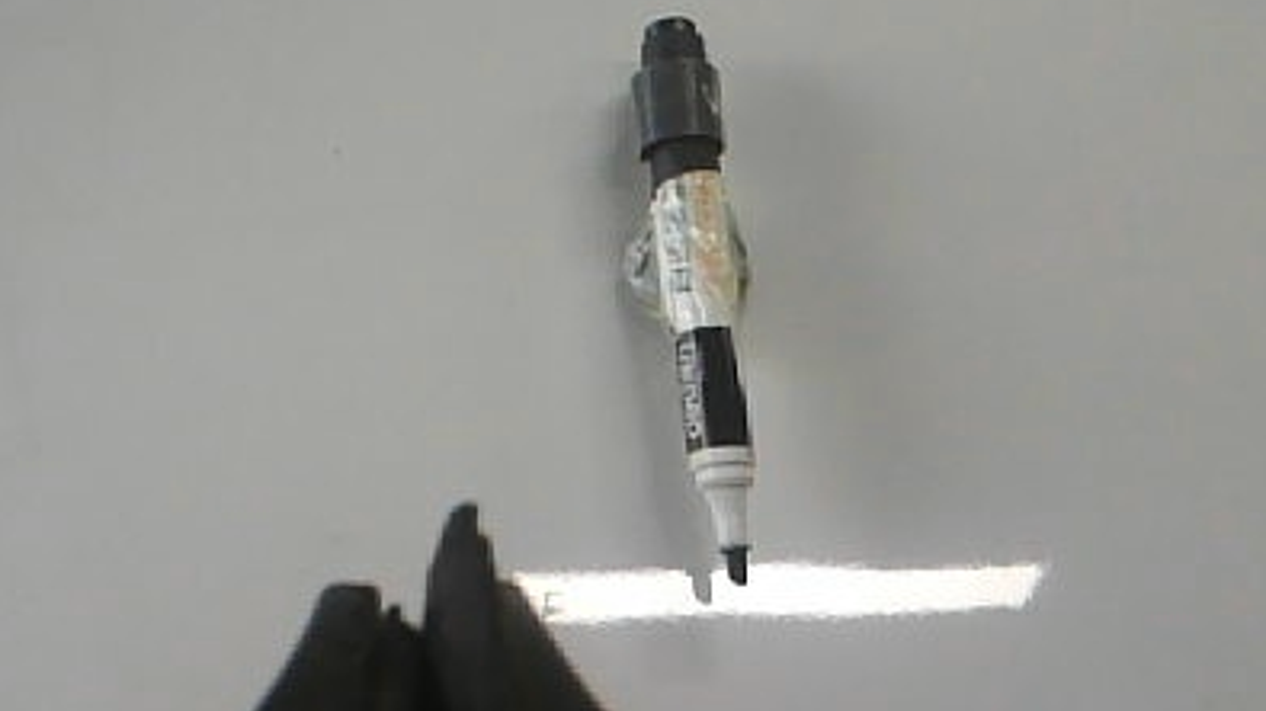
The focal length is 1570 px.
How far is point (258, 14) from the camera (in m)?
0.408
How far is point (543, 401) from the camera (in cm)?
38.1
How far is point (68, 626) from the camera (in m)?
0.368
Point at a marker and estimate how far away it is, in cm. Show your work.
Location: (677, 81)
Opposite edges: (664, 21), (740, 579)
Span in pixels = sqrt((740 - 664)^2 + (579 - 21)^2) = 563 px
Actual span ≈ 13.2 cm
Distance from the camera = focal length * actual span / span in pixels = 1570 * 13.2 / 563 = 36.8 cm
